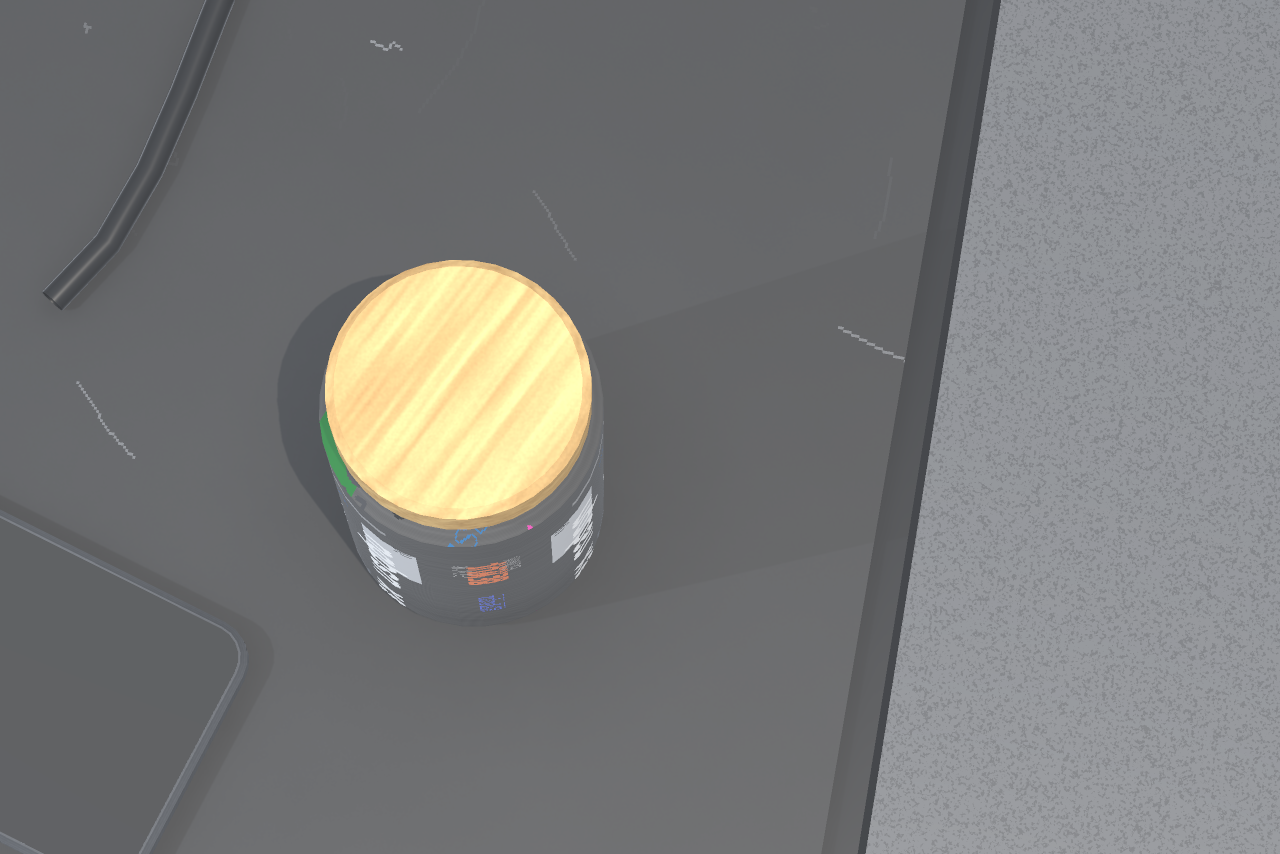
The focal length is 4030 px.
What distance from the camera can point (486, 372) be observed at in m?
0.872

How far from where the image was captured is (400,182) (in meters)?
1.011

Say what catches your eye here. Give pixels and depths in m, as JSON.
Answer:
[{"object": "jar", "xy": [466, 441], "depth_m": 0.868}]

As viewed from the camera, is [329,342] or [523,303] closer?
[523,303]

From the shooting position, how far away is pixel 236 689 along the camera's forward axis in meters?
0.976

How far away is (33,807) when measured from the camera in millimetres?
967

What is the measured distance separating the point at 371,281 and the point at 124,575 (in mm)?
96

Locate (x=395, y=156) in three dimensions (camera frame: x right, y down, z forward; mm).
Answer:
(-61, -68, 1012)

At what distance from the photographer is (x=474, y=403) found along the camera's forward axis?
34.25 inches

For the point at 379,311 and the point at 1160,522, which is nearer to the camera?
the point at 379,311

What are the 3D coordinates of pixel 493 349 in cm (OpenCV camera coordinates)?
(-3.2, -1.7, 87.3)

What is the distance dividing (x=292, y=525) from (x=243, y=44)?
125 millimetres

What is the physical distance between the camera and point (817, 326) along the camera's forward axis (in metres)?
1.003

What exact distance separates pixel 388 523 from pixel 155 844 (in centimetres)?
13.1

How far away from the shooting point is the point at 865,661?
0.987 m

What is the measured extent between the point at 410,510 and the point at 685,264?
163 mm

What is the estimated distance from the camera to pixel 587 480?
89.6 cm

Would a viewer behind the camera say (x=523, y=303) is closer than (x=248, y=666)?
Yes
